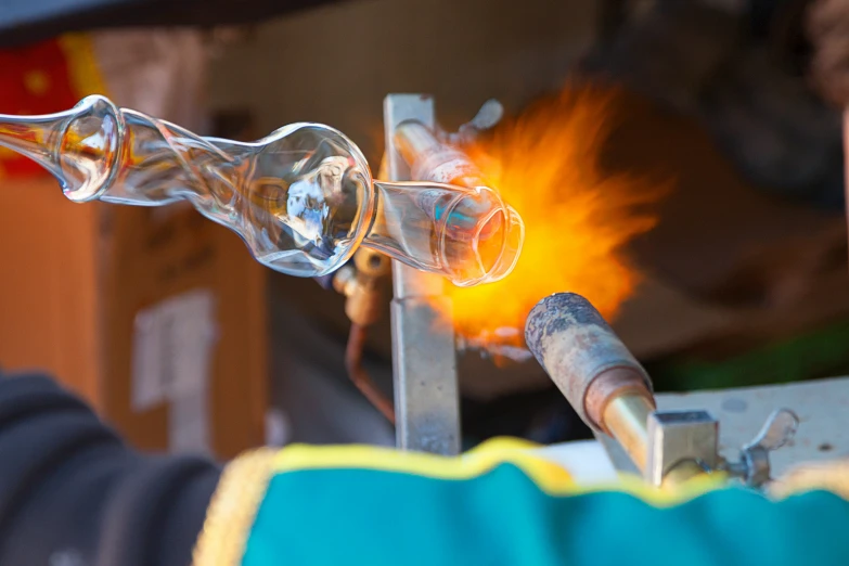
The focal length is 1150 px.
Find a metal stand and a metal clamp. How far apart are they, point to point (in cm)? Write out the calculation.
Metal stand: at (420, 322), depth ≈ 57.9 cm
Metal clamp: at (762, 448), depth ≈ 54.0 cm
Difference across the image ≈ 17.1 cm
Depth difference = 57.9 - 54.0 = 3.9 cm
Total distance = √(difference across the image² + depth difference²) = √(17.1² + 3.9²) = 17.5 cm
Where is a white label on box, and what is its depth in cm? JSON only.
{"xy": [177, 364], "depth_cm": 122.9}
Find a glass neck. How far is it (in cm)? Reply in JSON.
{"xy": [446, 230], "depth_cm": 50.0}
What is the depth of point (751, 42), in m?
1.223
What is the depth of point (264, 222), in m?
0.510
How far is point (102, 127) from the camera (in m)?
0.483
